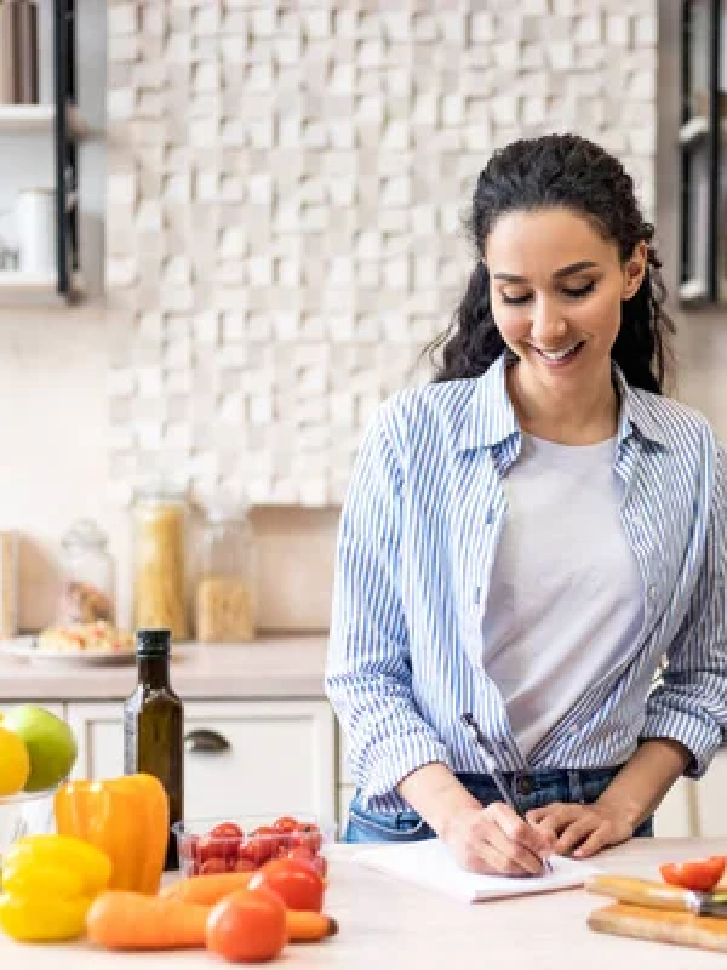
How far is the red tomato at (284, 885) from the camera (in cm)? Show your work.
Endpoints: (257, 871), (323, 908)
True size ≈ 6.8 cm
Size in the image = √((323 - 257)² + (908 - 871)²) = 76 px
Focal length ≈ 1740 px
Distance = focal length × true size / size in the image = 1740 × 6.8 / 76 = 155.7 cm
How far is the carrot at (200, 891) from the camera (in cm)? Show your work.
Endpoints: (159, 894), (246, 886)
True size ≈ 7.9 cm
Size in the image = √((246 - 159)² + (894 - 886)²) = 87 px
Distance = focal length × true size / size in the image = 1740 × 7.9 / 87 = 158.0 cm
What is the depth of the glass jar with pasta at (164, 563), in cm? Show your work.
Endpoints: (160, 488), (162, 628)
True size ≈ 29.0 cm
Size in the image = √((162 - 160)² + (628 - 488)²) = 140 px
Distance = focal length × true size / size in the image = 1740 × 29.0 / 140 = 360.4 cm
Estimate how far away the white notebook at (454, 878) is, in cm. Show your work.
Endpoints: (352, 857), (582, 886)
True size ≈ 23.2 cm
Size in the image = √((582 - 352)² + (886 - 857)²) = 232 px
Distance = focal length × true size / size in the image = 1740 × 23.2 / 232 = 174.0 cm
